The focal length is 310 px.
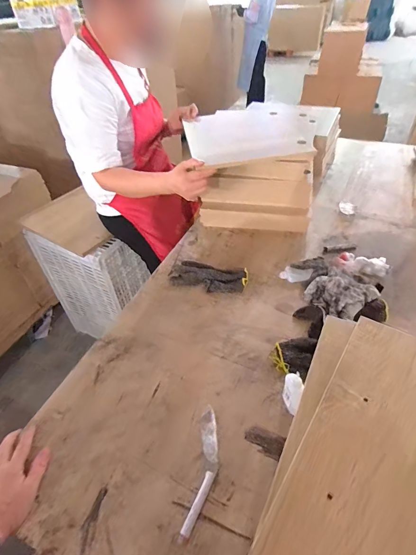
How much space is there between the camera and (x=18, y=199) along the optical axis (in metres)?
1.39

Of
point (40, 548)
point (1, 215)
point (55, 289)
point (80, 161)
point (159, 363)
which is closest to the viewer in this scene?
point (40, 548)

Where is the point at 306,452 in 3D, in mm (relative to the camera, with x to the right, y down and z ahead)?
(88, 156, 278)

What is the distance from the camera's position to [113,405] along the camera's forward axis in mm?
571

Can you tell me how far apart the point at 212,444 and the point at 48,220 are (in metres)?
1.09

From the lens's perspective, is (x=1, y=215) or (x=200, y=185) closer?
(x=200, y=185)

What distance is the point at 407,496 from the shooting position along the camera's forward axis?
9.84 inches

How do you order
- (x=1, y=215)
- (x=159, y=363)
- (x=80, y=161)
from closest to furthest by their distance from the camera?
(x=159, y=363) → (x=80, y=161) → (x=1, y=215)

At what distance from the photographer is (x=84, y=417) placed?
557 millimetres

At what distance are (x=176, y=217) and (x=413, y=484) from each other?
1057 mm

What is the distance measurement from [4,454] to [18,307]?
1.27 m

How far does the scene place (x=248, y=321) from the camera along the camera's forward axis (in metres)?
0.70

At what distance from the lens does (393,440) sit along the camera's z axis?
0.28 meters

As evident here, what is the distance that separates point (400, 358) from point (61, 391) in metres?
0.56

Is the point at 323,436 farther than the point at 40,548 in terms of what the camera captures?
No

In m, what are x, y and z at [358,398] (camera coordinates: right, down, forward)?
(0.150, 0.120, 0.311)

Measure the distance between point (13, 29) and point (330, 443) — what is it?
2.51 metres

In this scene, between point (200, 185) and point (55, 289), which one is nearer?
point (200, 185)

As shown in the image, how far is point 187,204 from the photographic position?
1187 millimetres

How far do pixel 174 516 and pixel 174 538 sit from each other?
0.02 metres

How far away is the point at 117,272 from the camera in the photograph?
1237 millimetres

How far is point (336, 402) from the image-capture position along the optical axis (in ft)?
1.01

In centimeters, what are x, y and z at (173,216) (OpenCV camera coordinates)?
(-13.2, -23.1, 118.6)
